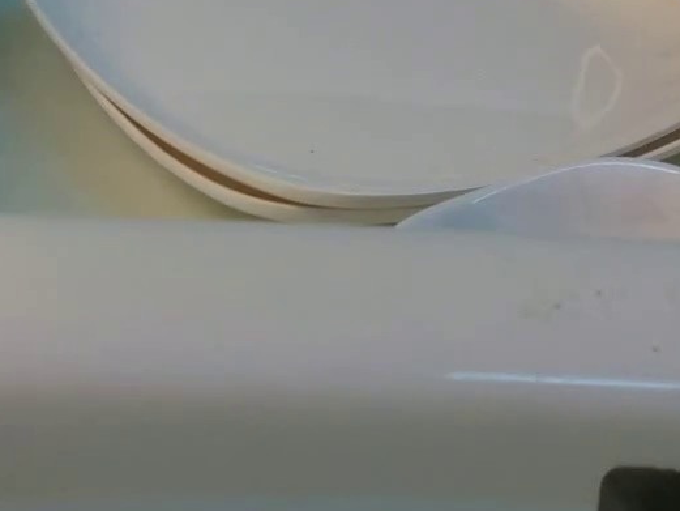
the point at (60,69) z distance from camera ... 0.452 meters
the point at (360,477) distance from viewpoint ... 0.140 meters
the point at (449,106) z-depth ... 0.440 meters
